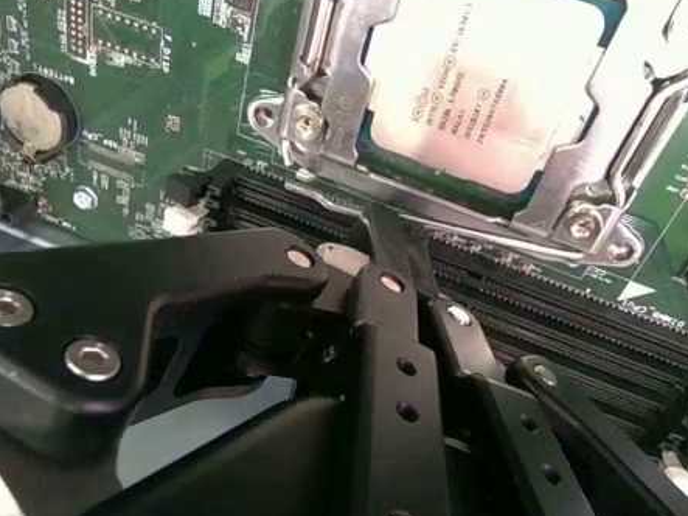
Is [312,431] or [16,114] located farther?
[16,114]

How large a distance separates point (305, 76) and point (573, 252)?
0.078m

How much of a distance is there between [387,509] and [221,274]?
1.83 inches

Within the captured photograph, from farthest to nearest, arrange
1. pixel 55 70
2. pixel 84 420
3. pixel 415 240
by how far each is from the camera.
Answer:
pixel 55 70 > pixel 415 240 > pixel 84 420

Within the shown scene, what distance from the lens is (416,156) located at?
0.477ft

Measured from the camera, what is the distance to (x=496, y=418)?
93mm

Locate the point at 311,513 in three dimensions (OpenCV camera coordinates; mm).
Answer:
(-4, 29, 70)

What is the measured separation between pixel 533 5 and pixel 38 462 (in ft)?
0.379

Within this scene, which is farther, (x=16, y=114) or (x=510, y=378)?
(x=16, y=114)

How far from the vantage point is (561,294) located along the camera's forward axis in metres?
0.161

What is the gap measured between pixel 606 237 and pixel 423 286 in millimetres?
49

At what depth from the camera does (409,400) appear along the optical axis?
87 mm

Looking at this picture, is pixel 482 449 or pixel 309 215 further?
pixel 309 215

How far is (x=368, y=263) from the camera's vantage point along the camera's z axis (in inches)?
4.92

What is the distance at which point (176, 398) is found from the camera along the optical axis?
0.101 metres

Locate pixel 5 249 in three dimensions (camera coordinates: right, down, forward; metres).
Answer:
(-0.107, -0.003, 0.193)

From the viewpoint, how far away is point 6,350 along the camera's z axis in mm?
66

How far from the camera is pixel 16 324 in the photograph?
70mm

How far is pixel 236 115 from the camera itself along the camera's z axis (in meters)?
0.163

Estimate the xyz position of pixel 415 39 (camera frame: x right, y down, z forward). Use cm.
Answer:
(1.5, -4.6, 13.2)

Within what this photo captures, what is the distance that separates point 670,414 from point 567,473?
0.307 feet

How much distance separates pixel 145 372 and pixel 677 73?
0.116 meters

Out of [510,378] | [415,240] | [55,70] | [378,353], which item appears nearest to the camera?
[378,353]
